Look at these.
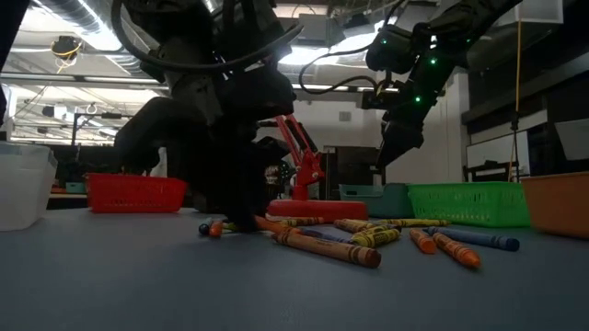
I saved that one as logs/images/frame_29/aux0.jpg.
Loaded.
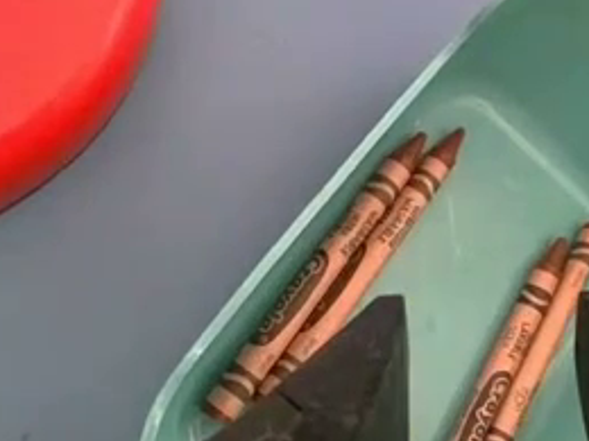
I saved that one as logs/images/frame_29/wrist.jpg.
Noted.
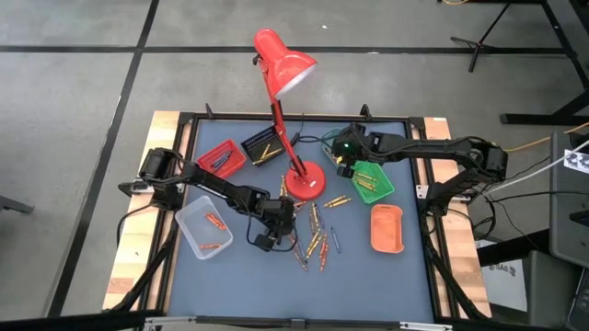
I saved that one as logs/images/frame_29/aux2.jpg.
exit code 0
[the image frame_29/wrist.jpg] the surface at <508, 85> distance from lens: 19.9 centimetres
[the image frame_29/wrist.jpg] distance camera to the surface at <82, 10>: 16.4 centimetres
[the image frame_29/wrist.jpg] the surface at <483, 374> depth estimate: 19.7 centimetres
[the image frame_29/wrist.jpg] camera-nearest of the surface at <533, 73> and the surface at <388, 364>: The surface at <388, 364>
